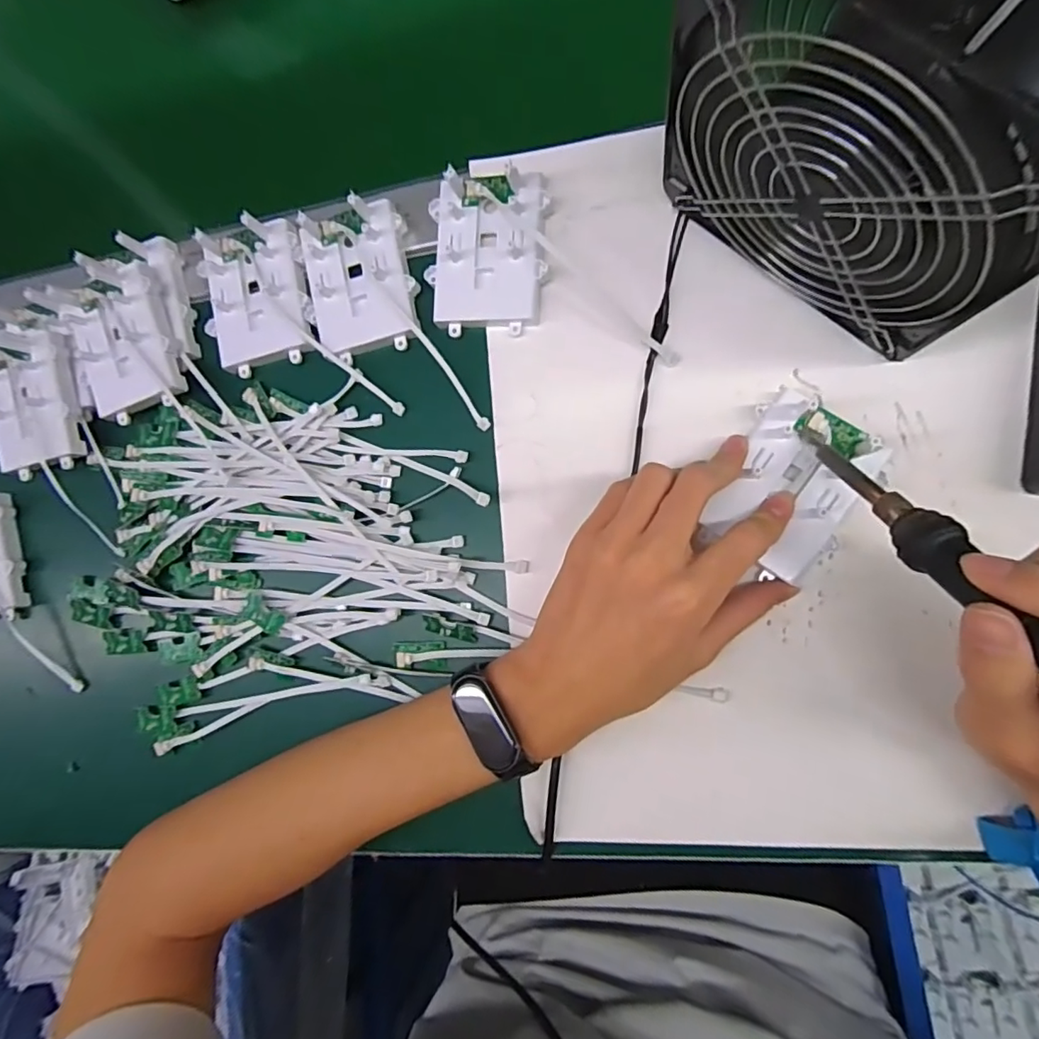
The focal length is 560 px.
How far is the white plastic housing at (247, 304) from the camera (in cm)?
33.9
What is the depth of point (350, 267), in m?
0.316
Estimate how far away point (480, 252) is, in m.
0.306
